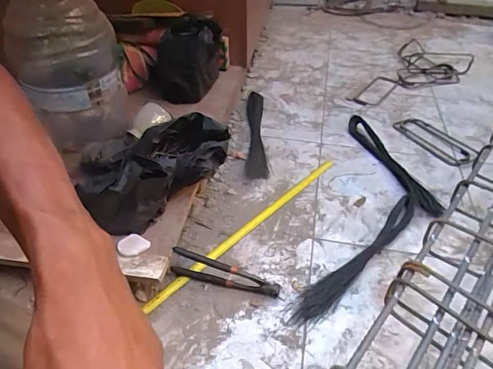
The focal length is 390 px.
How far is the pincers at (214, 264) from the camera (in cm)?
80.8
